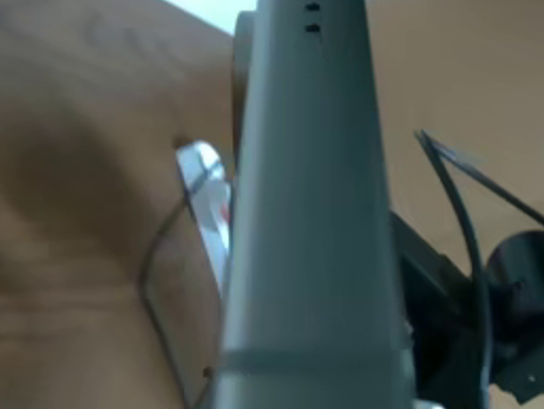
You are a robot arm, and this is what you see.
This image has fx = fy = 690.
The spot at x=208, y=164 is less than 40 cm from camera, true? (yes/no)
no
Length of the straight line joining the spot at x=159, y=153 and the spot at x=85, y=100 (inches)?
It comes to 5 in.
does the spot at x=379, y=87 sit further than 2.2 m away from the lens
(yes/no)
no
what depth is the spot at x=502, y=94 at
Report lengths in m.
It's 1.02 m away.
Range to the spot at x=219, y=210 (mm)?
Roughly 753 mm from the viewpoint.
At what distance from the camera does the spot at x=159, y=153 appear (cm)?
Around 74 cm.
